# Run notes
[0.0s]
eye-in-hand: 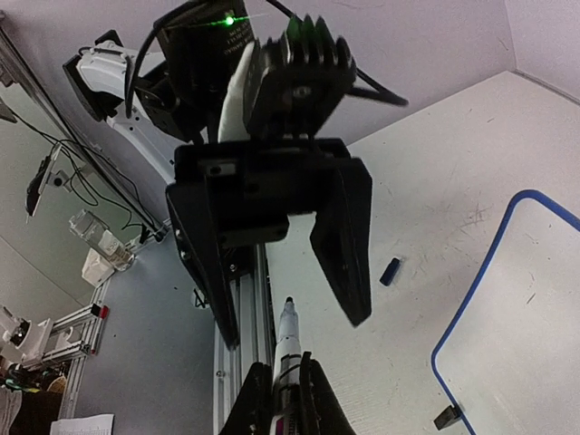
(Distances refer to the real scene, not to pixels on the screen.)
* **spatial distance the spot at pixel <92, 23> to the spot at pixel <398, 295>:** 29 in
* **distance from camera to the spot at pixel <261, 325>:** 18 in
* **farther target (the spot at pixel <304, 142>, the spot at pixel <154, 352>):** The spot at pixel <154, 352>
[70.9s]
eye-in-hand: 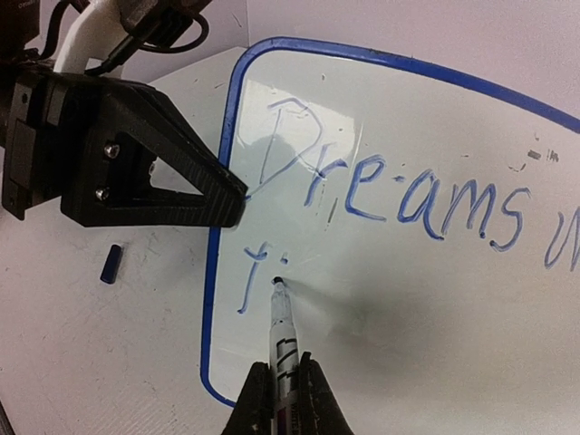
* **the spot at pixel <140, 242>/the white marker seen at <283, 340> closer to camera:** The white marker seen at <283, 340>
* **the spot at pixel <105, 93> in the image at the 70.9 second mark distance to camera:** 4 in
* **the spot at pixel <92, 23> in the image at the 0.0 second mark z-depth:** 18 in
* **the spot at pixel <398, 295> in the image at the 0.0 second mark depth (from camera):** 15 in
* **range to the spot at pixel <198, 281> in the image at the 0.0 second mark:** 6 in
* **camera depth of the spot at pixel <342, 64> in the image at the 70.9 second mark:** 4 in
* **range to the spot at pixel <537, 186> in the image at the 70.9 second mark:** 4 in
